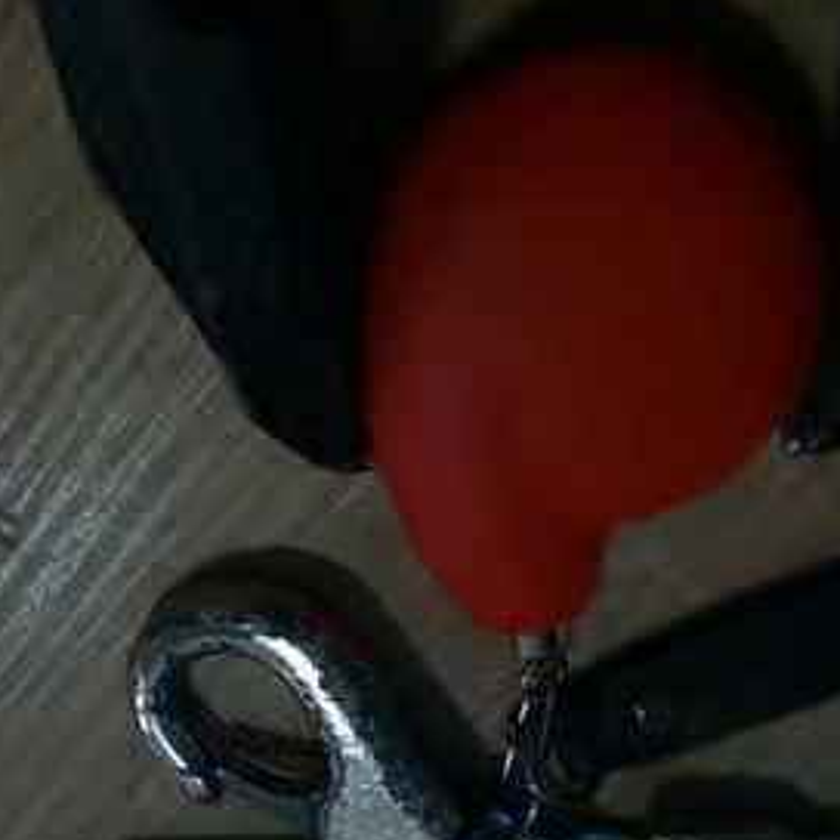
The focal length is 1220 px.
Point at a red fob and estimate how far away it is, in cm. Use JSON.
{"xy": [594, 319], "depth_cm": 9.1}
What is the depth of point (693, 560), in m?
0.12
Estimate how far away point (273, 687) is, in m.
0.13
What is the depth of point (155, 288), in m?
0.11
